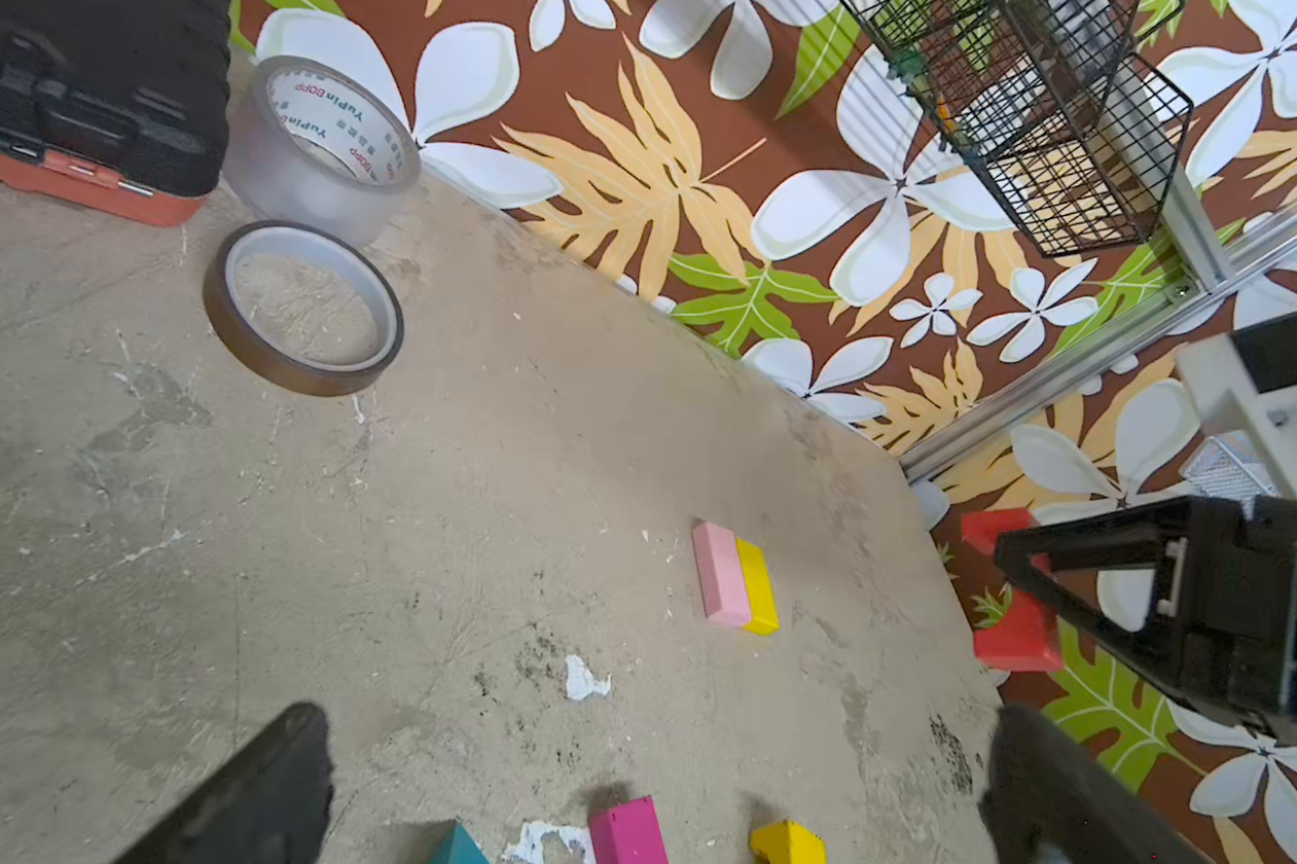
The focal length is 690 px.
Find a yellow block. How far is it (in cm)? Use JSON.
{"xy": [763, 608], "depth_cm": 47.2}
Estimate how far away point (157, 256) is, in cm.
31.6
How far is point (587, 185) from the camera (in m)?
0.583
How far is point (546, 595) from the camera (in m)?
0.365
